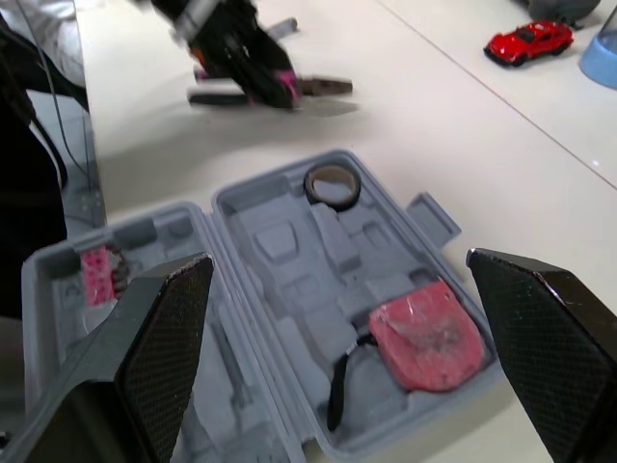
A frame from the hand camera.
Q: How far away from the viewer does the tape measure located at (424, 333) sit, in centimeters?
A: I'd say 21.5 cm.
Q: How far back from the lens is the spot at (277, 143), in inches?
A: 13.6 in.
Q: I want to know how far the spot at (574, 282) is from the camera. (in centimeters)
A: Its depth is about 7.1 cm.
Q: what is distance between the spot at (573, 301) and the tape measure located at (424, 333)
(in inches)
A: Straight line: 6.2 in.
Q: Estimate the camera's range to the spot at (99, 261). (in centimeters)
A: Maybe 25.5 cm.
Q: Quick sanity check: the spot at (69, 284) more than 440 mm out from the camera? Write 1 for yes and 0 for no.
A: 0
